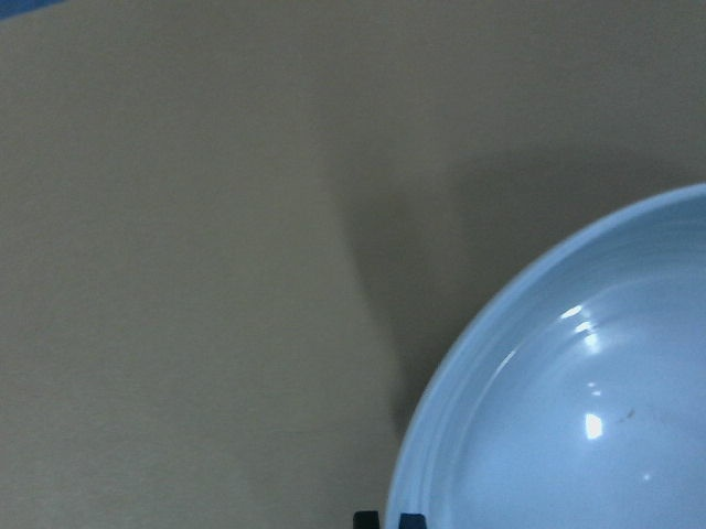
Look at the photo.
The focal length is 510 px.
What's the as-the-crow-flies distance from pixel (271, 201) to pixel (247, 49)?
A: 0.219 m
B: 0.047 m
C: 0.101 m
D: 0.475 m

B

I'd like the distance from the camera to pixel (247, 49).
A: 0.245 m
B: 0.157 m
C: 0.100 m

B

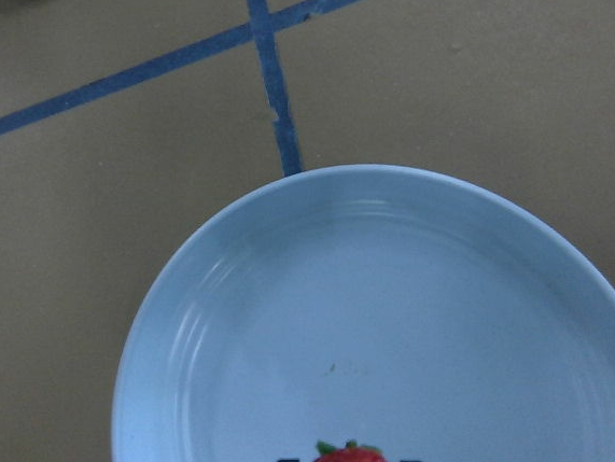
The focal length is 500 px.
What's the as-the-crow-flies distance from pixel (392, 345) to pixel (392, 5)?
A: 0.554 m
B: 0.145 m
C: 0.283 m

B

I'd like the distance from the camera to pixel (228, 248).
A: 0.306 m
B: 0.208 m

B

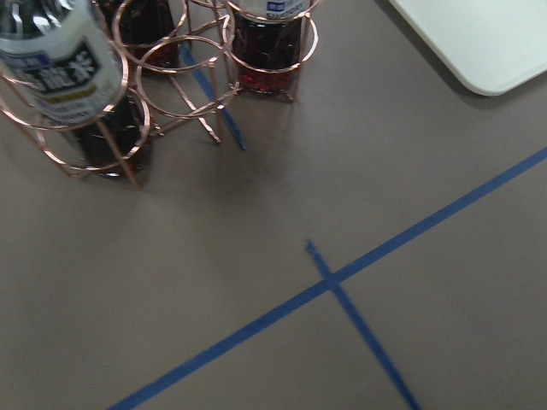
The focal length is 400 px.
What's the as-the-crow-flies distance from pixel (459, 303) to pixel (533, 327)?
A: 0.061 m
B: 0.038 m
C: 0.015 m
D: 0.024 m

A

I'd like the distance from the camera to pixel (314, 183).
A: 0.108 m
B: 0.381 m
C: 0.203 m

B

